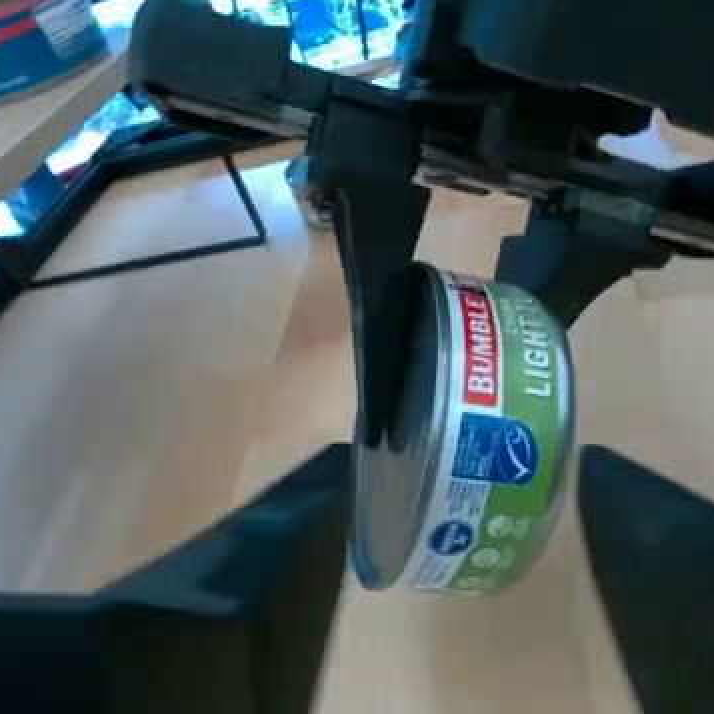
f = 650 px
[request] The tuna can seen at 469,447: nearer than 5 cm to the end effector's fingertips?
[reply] yes
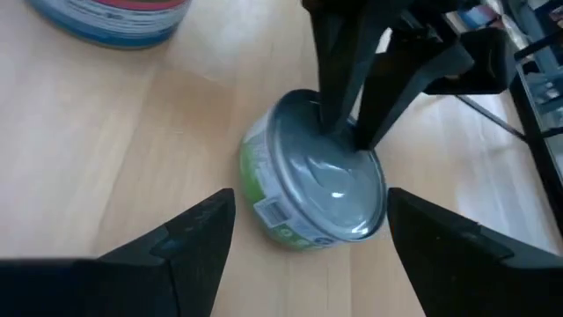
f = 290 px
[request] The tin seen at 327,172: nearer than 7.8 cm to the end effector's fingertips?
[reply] yes
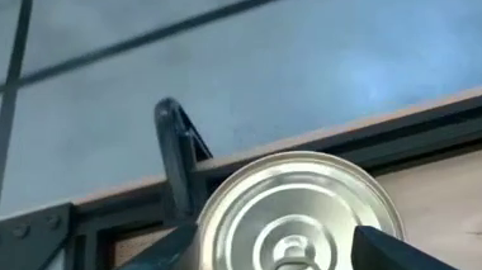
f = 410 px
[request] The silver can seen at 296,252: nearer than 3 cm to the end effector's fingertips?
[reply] no
